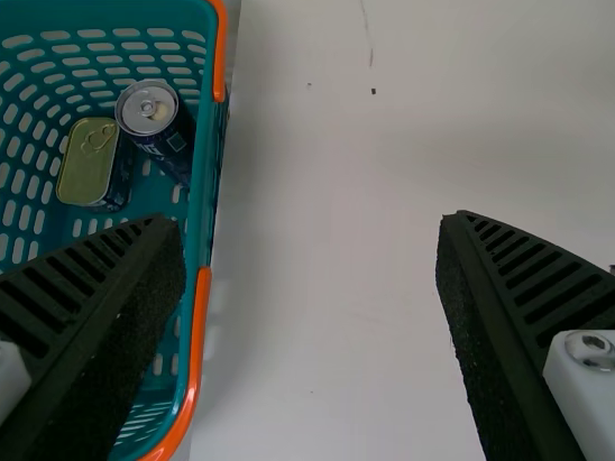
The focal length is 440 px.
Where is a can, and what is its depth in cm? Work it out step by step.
Position in the image: (152, 113)
Endpoints: (143, 150), (188, 111)
Apparent size = √((188 − 143)² + (150 − 111)²) = 60 px
Actual size ≈ 5.1 cm
Distance from the camera = focal length × actual size ÷ apparent size = 440 × 5.1 ÷ 60 = 37.4 cm
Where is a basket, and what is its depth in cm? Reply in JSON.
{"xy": [64, 45], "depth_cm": 42.8}
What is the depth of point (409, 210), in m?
0.357
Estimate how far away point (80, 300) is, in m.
0.082
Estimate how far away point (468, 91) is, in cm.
39.3
